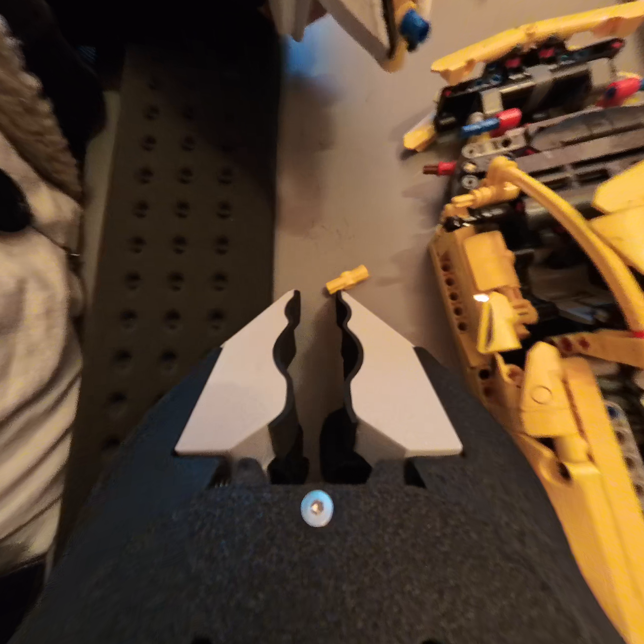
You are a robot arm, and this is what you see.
sensor-to-car at (522,279) distance	11.6 centimetres
camera-to-dark perforated mat at (174,209) distance	15.5 centimetres
the spot at pixel (313,30) depth beyond the yellow pin at (347,283)	3.8 centimetres
the spot at pixel (584,410) camera depth	8.9 centimetres
the blue pin at (414,26) distance from viewpoint	7.7 centimetres
nearer to lens (the spot at pixel (153,242) / the spot at pixel (631,559))	The spot at pixel (631,559)
